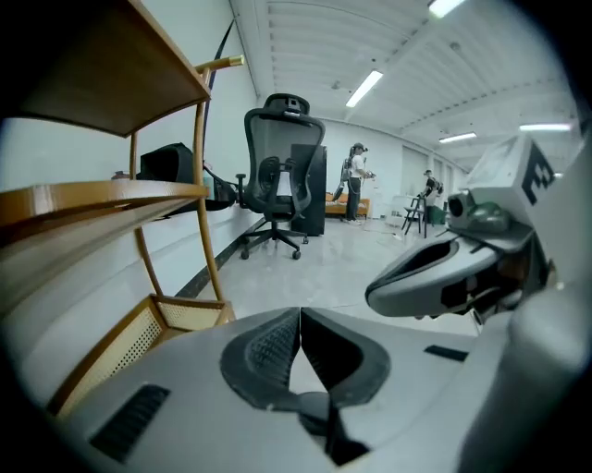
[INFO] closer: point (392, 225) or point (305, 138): point (305, 138)
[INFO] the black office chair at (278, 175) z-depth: 87.3 centimeters
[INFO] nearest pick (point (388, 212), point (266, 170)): point (266, 170)
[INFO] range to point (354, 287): 70.5 centimeters
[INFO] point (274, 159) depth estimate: 87.5 centimeters
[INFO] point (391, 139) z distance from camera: 349.8 centimeters
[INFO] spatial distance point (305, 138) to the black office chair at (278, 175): 32.1 centimeters
